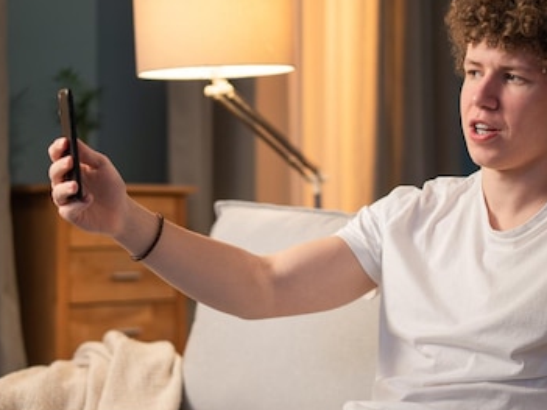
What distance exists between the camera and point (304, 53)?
4.69m

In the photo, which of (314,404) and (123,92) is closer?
(314,404)

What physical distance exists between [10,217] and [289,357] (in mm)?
1617

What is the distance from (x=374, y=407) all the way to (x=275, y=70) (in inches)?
63.5

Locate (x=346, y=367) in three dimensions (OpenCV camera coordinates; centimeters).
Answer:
(12, 27, 208)

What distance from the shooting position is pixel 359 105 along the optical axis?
480 cm

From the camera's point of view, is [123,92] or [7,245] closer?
[7,245]

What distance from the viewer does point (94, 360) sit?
239 centimetres

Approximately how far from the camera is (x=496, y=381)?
165cm

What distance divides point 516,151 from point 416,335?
29 centimetres

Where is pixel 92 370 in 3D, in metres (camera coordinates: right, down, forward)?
(-0.34, 0.31, 2.34)

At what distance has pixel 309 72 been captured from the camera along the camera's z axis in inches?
185

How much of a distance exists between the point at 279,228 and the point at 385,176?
2.53 m

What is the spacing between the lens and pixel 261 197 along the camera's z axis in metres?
4.54

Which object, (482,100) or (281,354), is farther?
(281,354)

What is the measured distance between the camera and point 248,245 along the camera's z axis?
7.68ft

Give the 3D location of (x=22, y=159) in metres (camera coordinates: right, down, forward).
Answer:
(-0.77, -0.14, 3.88)

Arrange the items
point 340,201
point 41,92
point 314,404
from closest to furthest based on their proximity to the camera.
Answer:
point 314,404
point 41,92
point 340,201

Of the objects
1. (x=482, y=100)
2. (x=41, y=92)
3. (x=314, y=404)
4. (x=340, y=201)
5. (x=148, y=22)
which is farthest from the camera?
(x=340, y=201)

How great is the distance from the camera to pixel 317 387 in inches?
82.9

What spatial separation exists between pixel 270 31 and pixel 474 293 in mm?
1506

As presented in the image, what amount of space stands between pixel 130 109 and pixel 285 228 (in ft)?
6.56

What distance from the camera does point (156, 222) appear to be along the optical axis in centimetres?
180
